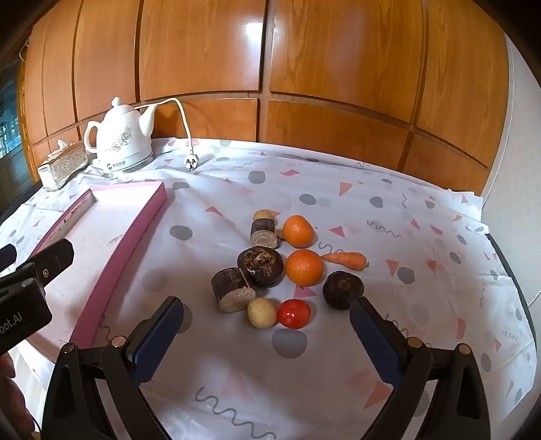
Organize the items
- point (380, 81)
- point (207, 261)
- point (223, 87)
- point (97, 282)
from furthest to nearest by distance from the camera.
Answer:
point (223, 87) > point (380, 81) > point (207, 261) > point (97, 282)

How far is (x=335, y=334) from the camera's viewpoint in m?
0.17

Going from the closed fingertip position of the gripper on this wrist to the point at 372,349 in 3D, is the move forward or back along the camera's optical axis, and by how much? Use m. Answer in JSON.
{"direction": "back", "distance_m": 0.055}

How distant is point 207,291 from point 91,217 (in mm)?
271

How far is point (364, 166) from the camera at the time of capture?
447 mm

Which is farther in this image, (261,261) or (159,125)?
(159,125)

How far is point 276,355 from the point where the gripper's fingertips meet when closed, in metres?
0.06

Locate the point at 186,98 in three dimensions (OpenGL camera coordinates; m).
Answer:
(-0.208, 0.359, -0.428)

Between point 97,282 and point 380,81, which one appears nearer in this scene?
point 97,282

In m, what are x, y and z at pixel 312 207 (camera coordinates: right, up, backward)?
(0.075, 0.045, -0.327)

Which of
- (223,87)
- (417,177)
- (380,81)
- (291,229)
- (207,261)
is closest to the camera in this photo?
(207,261)

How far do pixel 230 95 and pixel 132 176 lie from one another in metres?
0.30

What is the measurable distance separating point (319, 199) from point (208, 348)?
0.29m

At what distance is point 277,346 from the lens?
15.6cm

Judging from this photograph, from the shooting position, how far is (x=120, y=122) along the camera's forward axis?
0.33 meters

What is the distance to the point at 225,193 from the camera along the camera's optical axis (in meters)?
0.33

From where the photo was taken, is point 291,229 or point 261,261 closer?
point 261,261

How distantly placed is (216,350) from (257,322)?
0.04 metres

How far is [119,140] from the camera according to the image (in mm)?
345

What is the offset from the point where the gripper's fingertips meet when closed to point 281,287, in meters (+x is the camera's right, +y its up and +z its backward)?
(0.015, -0.015, -0.077)

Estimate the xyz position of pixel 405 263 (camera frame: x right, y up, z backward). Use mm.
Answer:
(195, -38, -242)

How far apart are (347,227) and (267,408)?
261 mm

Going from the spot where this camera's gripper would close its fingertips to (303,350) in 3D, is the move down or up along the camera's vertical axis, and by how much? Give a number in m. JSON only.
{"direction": "down", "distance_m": 0.059}

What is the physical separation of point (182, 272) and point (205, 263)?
1.07 inches

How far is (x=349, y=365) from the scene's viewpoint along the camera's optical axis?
0.466ft

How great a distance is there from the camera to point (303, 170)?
0.42 metres

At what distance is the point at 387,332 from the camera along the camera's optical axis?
0.07m
